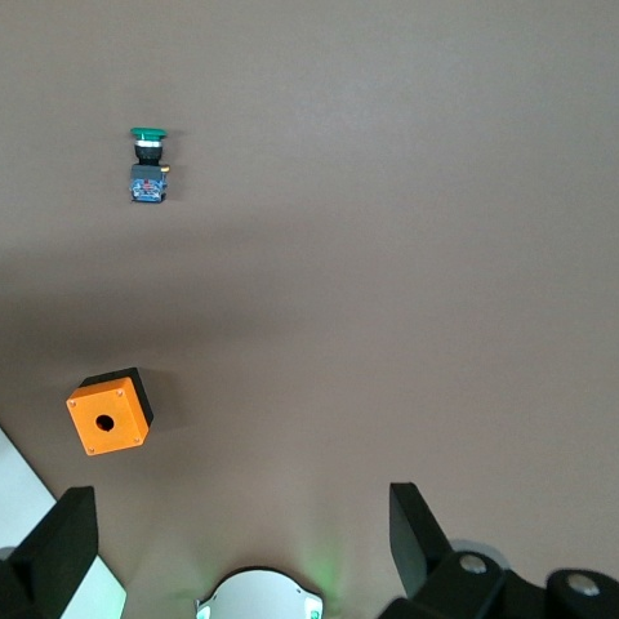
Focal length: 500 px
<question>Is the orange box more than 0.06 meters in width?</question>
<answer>yes</answer>
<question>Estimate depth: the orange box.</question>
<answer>0.592 meters</answer>
